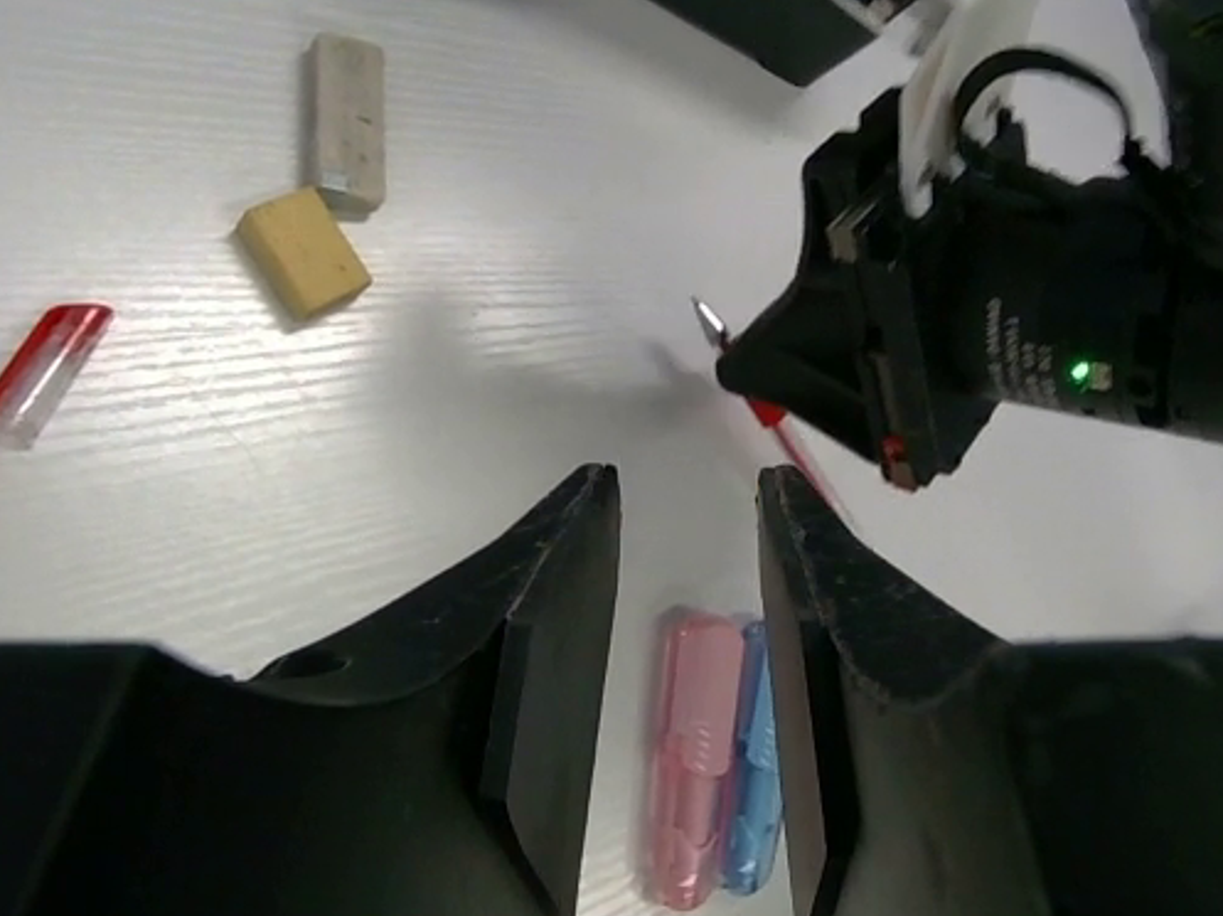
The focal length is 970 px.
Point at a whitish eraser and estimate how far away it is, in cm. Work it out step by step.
Position in the image: (343, 124)
Edges: (308, 125), (385, 125)
Apparent size = 385 − 308 = 77 px
Real size ≈ 2.2 cm
Distance = focal length × real size / apparent size = 970 × 2.2 / 77 = 27.7 cm
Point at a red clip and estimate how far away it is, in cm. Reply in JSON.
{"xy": [25, 385], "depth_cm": 22.2}
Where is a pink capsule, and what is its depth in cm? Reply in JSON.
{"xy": [697, 759], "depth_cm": 29.5}
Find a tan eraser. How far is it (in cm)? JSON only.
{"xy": [306, 252], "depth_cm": 26.2}
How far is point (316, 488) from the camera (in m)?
0.257
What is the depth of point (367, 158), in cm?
28.3
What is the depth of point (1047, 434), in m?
0.482
